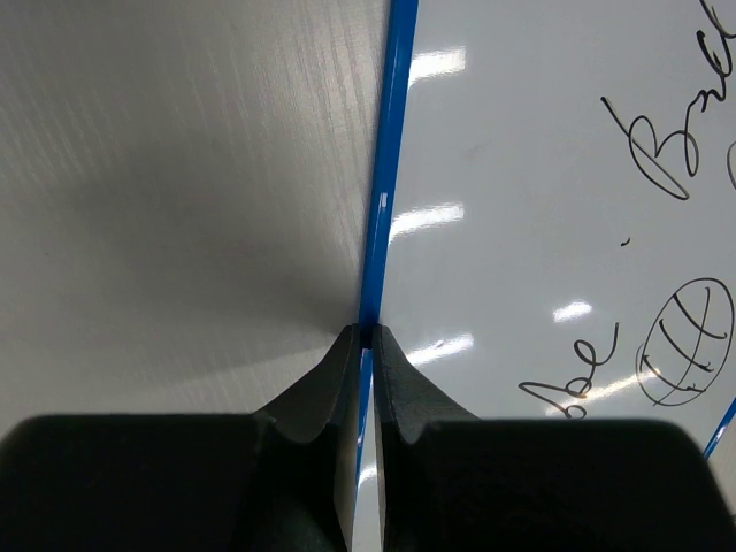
### What's the 3D distance the surface at [92, 148] to the surface at [706, 220]?
201 millimetres.

### Not the pixel distance, the real one: how far is the surface at [588, 222] from the surface at [636, 123]?
33 millimetres.

### Tell me the distance from the camera to the surface at [706, 220].
161 millimetres.

### how far the surface at [246, 174] from the surface at [396, 351]
61 millimetres.

### Could you figure out which of the surface at [432, 24] and the surface at [636, 123] is farther away?
The surface at [636, 123].

### Nearer to camera: the surface at [246, 174], or the surface at [588, 222]?
The surface at [246, 174].

### Depth to the surface at [396, 351], please.
115 millimetres.

